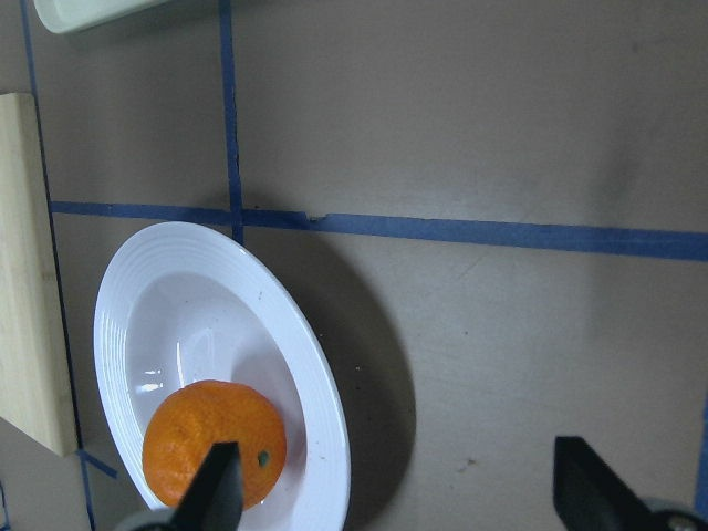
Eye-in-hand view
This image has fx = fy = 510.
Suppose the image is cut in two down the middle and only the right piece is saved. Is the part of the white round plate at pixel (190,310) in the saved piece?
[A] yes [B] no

B

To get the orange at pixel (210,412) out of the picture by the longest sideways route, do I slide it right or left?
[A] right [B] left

A

